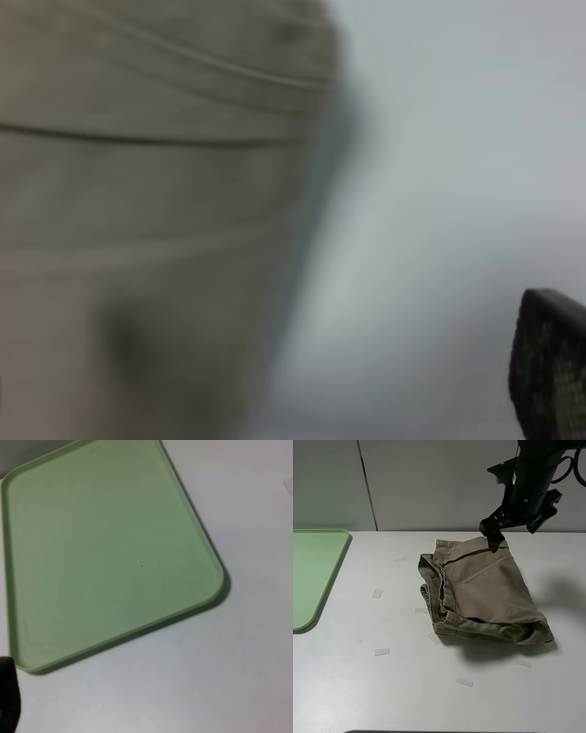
* **the cloth located at 71,160 forward separation from the gripper tips along the tool axis:** 0.122 m.
* **the cloth located at 71,160 lateral position vs fingertips:** Left by 0.059 m.
